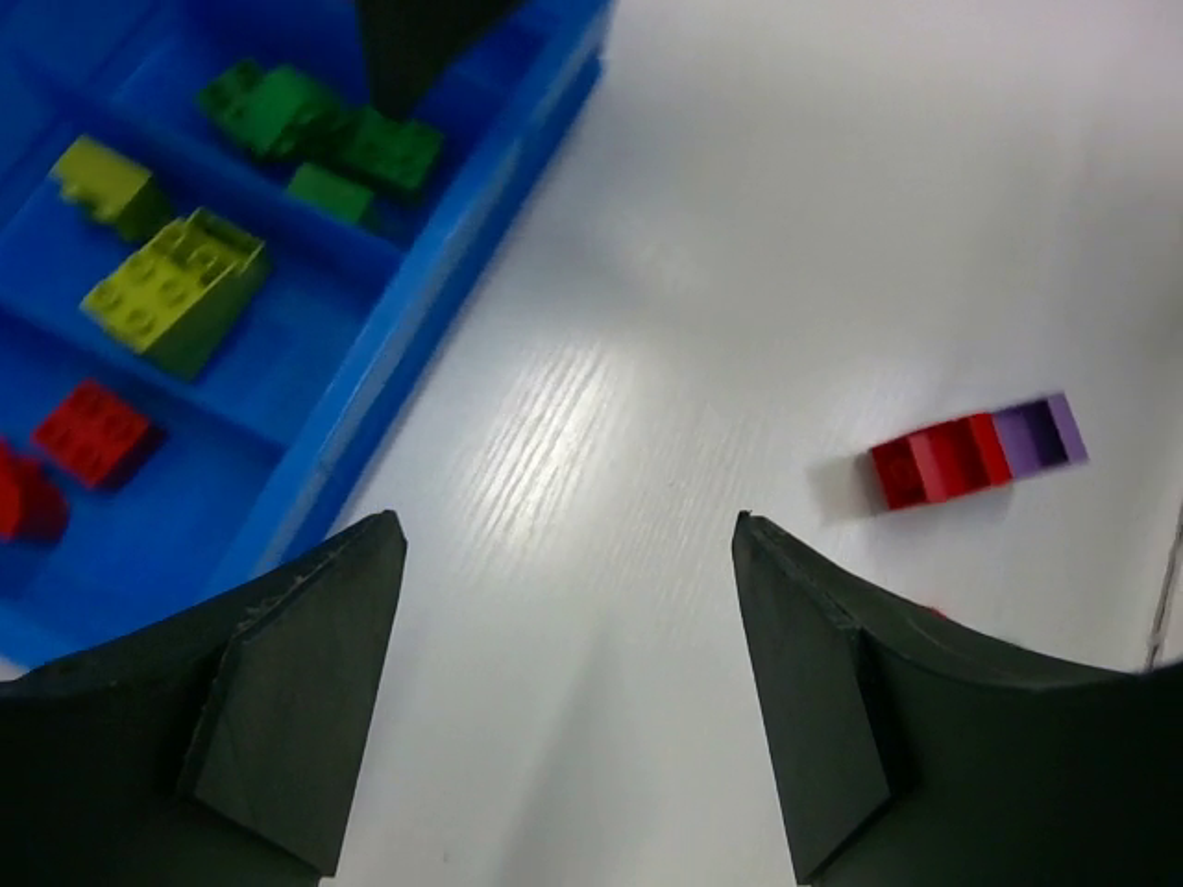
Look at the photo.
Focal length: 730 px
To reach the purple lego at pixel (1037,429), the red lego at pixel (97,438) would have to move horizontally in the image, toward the right.
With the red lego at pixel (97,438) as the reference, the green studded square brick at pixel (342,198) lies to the right in the picture.
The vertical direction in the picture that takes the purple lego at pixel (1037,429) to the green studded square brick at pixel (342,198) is up.
